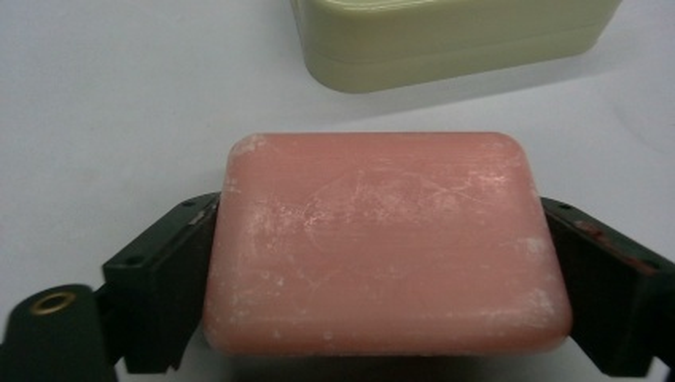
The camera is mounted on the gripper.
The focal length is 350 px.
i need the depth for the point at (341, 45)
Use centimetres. about 11.4 cm
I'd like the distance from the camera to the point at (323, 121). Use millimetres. about 124 mm
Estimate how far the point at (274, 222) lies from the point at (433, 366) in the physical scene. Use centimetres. about 4.9 cm
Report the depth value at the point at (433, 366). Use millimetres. about 78 mm
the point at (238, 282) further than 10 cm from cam no
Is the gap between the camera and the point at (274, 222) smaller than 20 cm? yes
